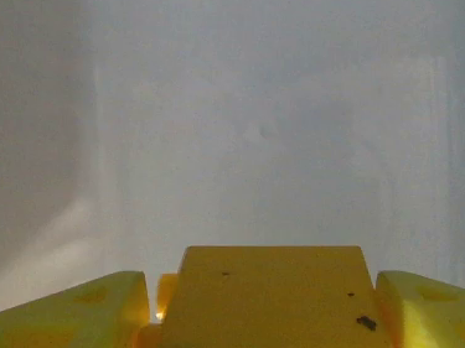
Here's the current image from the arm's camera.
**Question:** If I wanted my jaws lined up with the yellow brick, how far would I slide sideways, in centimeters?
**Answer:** Right 0.1 cm

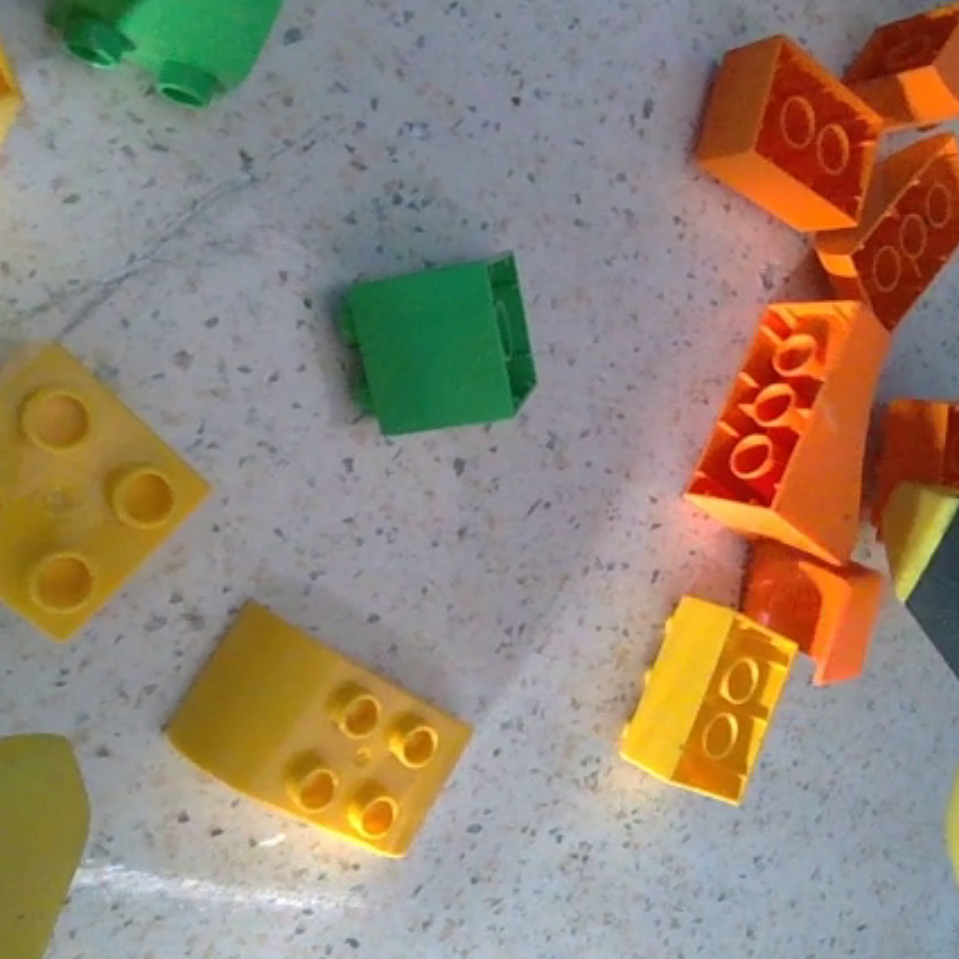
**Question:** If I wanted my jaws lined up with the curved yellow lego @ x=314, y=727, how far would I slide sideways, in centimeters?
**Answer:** Left 3.9 cm

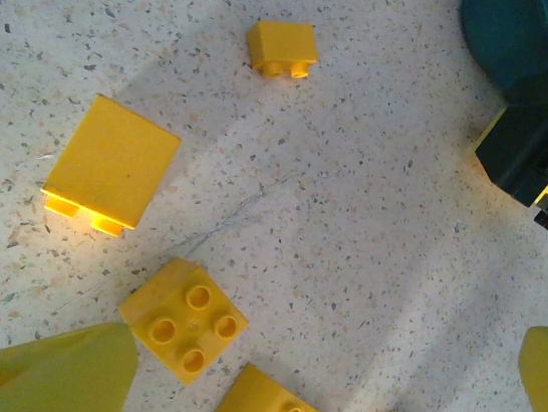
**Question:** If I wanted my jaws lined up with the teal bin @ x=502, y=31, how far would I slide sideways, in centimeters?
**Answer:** Right 11.6 cm

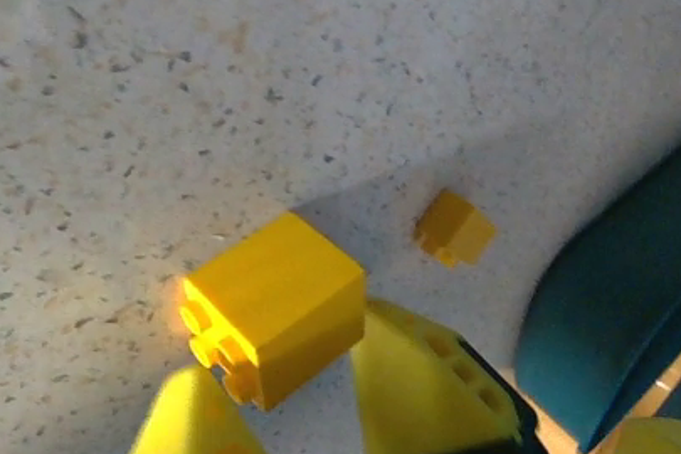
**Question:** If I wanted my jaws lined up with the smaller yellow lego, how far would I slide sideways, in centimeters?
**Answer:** Right 6.1 cm

